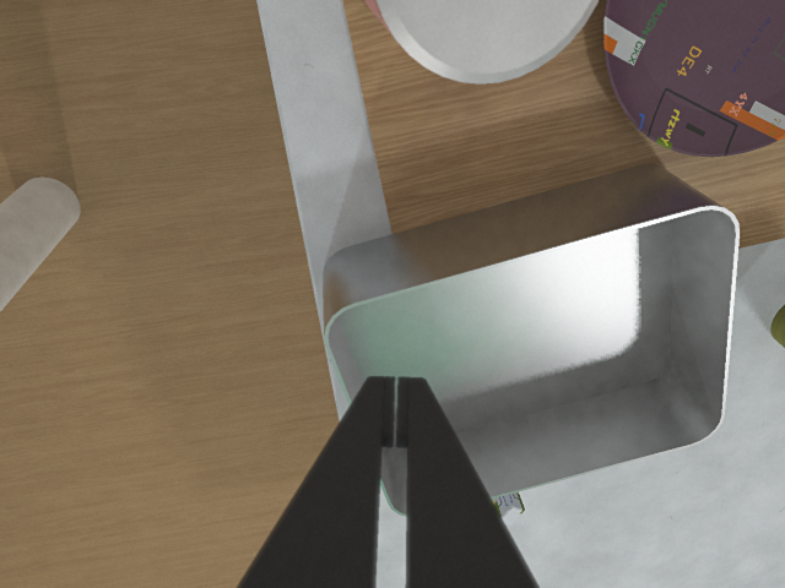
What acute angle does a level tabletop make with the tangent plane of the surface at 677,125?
22°
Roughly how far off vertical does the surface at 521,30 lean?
90°
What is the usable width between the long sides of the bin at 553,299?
164 mm
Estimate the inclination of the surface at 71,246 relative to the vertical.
90°
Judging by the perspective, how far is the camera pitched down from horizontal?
58°
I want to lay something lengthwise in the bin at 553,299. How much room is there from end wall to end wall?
208 mm
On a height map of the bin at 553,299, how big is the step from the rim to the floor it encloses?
59 mm
